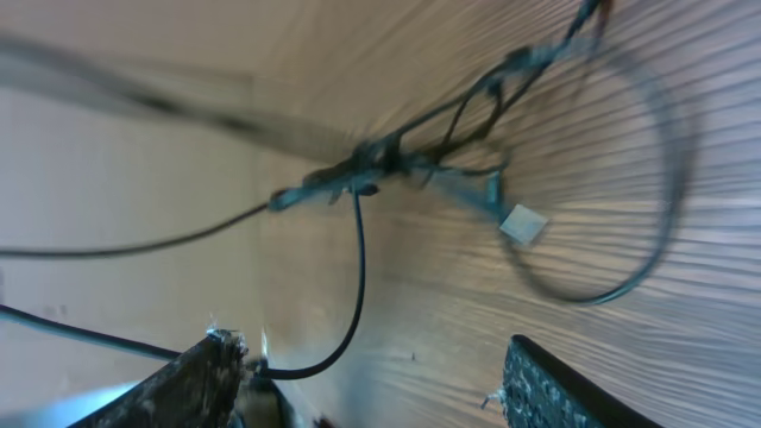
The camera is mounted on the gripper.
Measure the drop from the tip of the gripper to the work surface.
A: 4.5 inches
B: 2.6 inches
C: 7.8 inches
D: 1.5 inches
C
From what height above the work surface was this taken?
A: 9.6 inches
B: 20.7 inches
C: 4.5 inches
A
